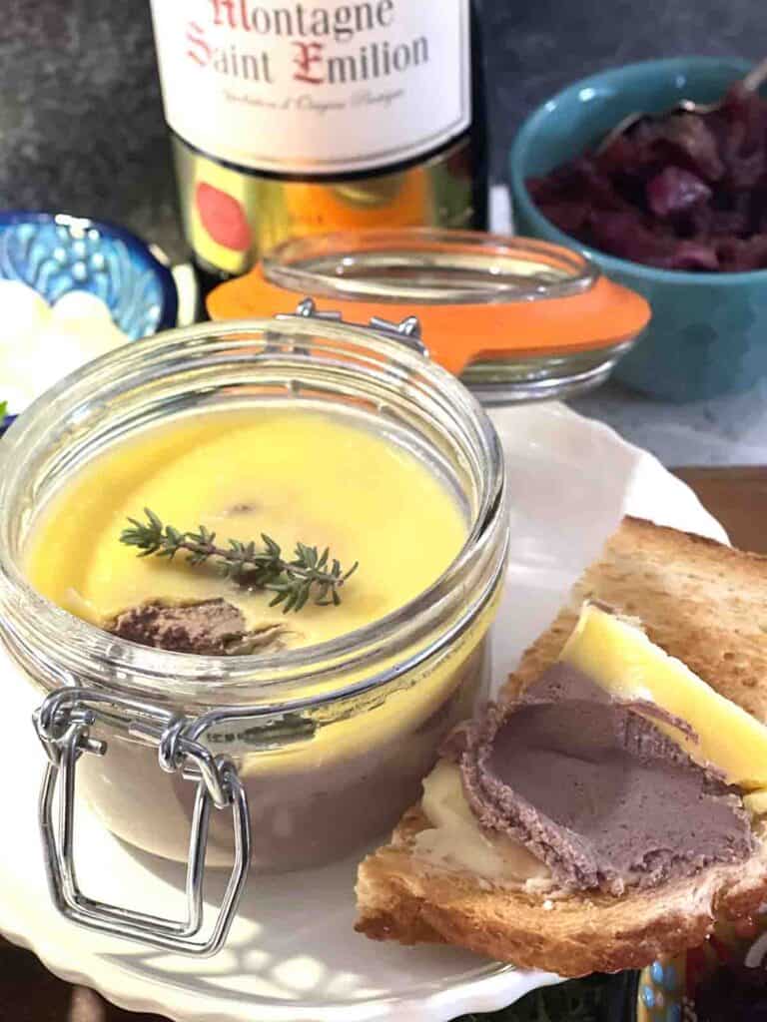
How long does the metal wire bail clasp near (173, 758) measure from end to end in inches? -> 2.1
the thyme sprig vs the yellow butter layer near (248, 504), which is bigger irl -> yellow butter layer
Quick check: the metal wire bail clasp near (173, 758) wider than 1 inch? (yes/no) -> Yes
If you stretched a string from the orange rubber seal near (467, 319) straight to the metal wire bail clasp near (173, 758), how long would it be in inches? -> 5.8
